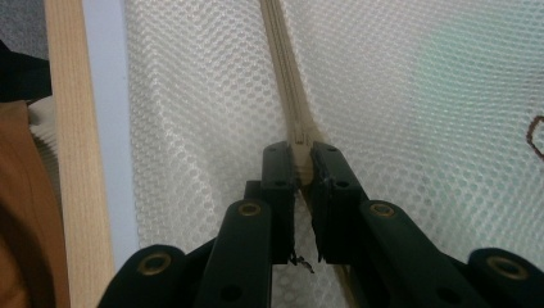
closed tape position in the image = (x=279, y=58)
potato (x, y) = not in this picture
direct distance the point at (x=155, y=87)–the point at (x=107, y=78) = 25 mm
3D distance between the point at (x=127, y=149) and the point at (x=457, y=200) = 151 mm
